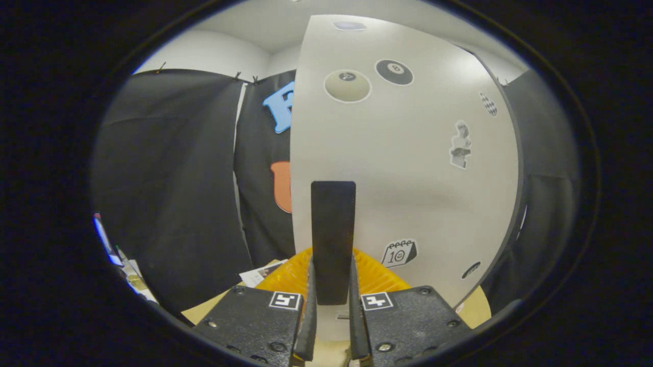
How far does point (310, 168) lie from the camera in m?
0.149

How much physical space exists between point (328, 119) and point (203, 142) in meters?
0.902

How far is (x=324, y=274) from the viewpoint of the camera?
0.129 m

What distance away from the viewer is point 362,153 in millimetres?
149

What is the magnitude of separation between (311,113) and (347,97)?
0.040m

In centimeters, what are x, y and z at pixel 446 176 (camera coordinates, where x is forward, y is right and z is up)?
(15.1, 12.5, 1.7)

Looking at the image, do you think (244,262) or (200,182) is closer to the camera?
(200,182)

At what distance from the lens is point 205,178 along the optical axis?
2.346ft

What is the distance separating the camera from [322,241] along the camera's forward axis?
0.126 metres

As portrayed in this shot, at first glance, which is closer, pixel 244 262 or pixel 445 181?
pixel 445 181

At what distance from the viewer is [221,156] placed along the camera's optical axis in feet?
2.571

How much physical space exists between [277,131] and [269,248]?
2.546 ft

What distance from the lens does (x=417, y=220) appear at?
15.9 centimetres

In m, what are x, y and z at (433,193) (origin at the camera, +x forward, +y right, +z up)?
(0.154, 0.109, -0.005)

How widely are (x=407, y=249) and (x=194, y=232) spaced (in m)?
0.987

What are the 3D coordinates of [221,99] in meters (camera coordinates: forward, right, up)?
(0.701, -0.668, 0.634)

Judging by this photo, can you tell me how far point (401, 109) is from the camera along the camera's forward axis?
14.1 cm

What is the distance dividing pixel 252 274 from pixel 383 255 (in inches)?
24.98

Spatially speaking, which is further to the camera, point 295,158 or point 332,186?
point 295,158

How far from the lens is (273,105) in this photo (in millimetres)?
810

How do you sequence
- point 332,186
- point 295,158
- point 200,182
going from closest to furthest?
point 332,186, point 295,158, point 200,182

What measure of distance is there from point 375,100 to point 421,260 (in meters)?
0.213

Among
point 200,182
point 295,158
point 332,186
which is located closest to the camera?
point 332,186
